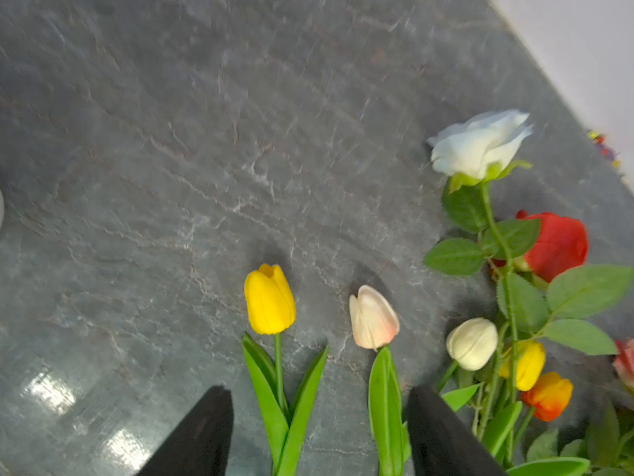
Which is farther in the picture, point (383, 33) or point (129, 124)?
point (383, 33)

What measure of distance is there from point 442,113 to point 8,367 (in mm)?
390

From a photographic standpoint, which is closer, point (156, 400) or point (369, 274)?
point (156, 400)

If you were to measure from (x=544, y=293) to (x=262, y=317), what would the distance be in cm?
25.6

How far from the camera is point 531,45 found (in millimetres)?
359

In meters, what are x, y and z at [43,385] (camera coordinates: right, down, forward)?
(-0.175, 0.088, 0.195)

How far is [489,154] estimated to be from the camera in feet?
0.801

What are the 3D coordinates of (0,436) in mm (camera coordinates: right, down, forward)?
(-194, 114, 188)

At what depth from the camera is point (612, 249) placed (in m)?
0.369

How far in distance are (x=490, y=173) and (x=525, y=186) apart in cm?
11.4

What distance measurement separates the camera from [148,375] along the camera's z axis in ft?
0.700

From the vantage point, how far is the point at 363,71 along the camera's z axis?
0.279 meters

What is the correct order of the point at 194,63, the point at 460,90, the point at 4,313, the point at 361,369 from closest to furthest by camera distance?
the point at 4,313 < the point at 194,63 < the point at 361,369 < the point at 460,90

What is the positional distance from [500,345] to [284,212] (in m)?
0.221

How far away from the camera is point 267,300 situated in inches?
8.28

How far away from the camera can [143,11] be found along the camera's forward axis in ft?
0.736

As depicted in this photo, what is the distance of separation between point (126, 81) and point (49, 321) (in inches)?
6.40

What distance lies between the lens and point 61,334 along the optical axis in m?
0.199

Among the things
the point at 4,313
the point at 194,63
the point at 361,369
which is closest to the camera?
the point at 4,313

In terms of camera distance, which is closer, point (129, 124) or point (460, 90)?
point (129, 124)

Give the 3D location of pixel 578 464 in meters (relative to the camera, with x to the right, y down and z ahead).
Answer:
(0.215, 0.174, 0.255)

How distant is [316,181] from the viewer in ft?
0.850

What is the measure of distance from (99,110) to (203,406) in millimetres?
219
